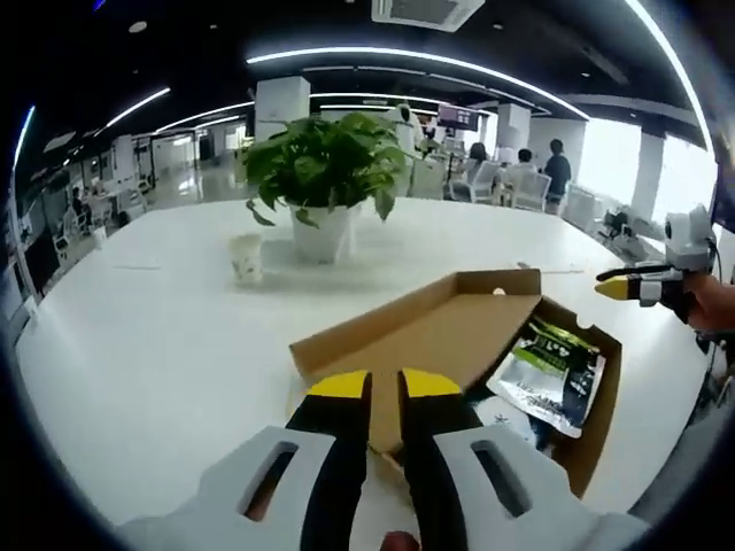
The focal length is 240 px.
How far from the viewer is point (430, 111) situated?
503.3 cm

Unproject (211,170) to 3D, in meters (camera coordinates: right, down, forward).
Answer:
(-3.656, -2.126, 4.145)

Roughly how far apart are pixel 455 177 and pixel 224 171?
4561 mm

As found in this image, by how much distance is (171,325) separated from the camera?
298mm

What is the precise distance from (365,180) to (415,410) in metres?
0.410

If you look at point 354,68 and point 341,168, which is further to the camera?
point 354,68

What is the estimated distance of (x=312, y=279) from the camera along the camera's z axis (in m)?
0.451

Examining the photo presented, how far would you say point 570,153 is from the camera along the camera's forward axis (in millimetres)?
3860

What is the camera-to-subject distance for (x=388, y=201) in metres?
0.383

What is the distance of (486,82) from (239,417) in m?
6.148

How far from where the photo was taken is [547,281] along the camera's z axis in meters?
0.482

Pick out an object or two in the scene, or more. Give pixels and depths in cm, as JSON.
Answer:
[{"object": "lid", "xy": [424, 333], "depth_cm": 29.2}]

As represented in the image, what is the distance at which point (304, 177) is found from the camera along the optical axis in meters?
0.348

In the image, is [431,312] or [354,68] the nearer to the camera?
[431,312]

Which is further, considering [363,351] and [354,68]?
[354,68]

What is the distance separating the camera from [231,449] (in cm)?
16.5

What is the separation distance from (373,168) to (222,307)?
1.284 ft

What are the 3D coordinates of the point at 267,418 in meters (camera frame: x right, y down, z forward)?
(-0.122, 0.166, 0.209)
